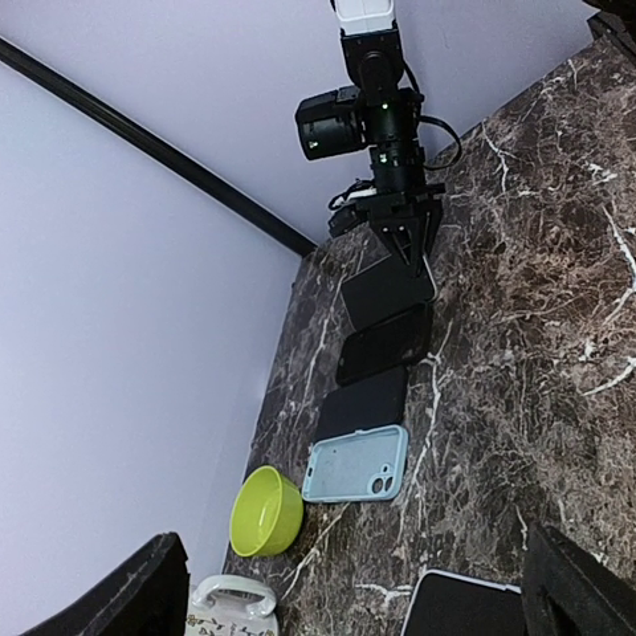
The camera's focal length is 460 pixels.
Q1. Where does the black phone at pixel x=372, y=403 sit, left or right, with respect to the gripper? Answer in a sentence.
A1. From the hand's current position, the black phone at pixel x=372, y=403 is to the right.

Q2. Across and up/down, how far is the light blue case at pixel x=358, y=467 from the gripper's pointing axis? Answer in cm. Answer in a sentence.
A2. The gripper should go 1 centimetre to the right and 24 centimetres down.

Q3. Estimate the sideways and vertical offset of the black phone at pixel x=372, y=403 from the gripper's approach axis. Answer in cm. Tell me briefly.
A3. Move the gripper 3 centimetres right and 20 centimetres down.

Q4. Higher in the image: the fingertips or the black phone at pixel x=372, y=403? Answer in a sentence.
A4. The black phone at pixel x=372, y=403 is higher in the image.

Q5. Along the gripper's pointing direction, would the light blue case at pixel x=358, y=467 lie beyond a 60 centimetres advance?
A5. No

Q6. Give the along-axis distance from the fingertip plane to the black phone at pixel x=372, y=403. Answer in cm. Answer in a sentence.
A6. The fingertips would come level with the black phone at pixel x=372, y=403 after a forward move of 35 centimetres.

